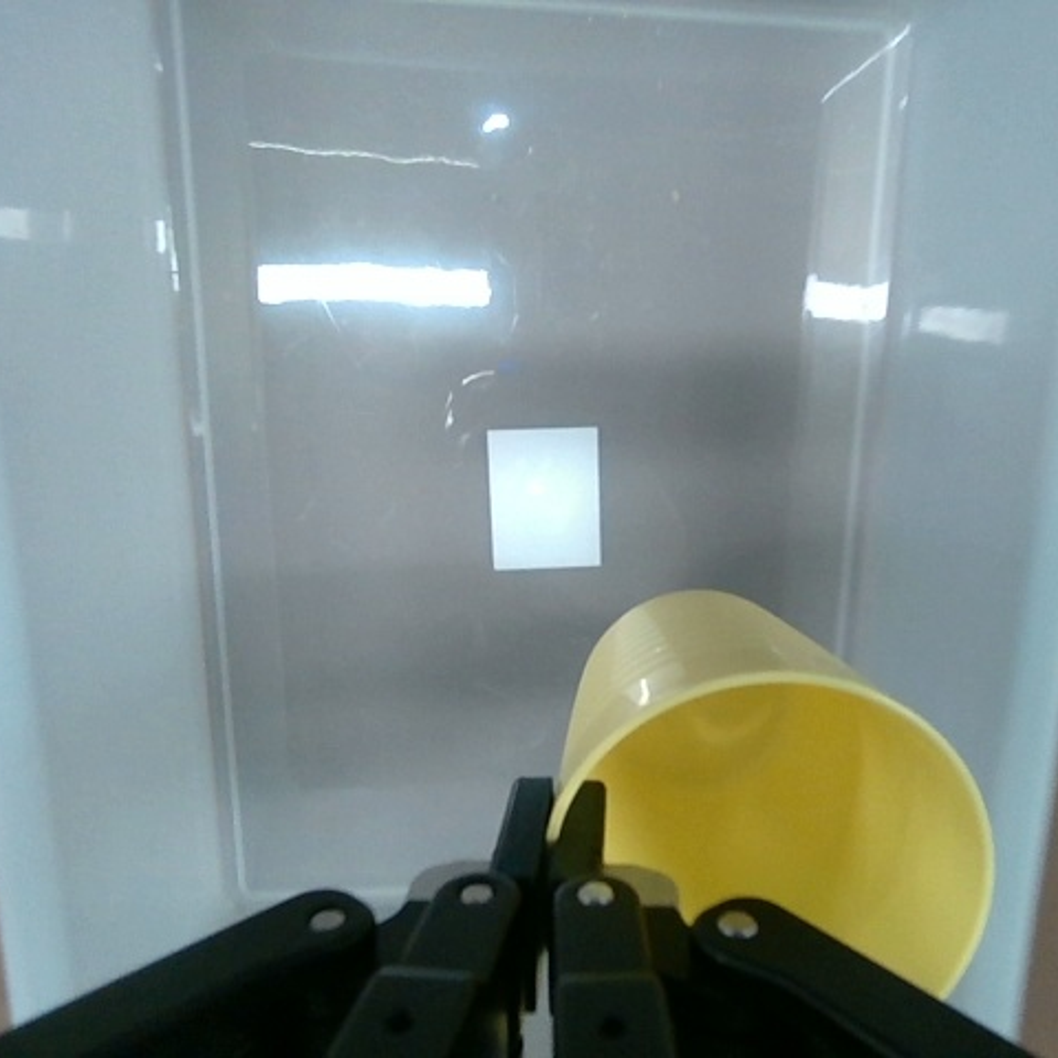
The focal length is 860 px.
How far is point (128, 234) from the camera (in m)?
0.23
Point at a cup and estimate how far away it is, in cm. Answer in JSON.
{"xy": [781, 794], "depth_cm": 21.7}
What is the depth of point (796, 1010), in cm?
9.5
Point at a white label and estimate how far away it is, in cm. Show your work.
Position in the image: (545, 497)
Endpoints: (544, 428), (544, 569)
Span in the image = 569 − 428 = 141 px
Real span ≈ 4.6 cm
Distance = focal length × real span ÷ span in the image = 860 × 4.6 ÷ 141 = 28.1 cm
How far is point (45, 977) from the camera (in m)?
0.20
